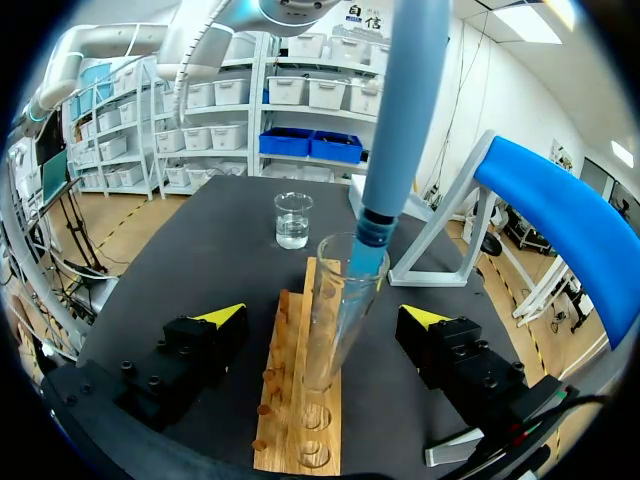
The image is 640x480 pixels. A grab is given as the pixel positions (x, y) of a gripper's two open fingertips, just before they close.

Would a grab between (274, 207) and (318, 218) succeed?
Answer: Yes

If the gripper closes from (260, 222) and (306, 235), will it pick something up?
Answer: No

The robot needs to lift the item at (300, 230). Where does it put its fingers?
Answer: [[268, 215], [317, 217]]

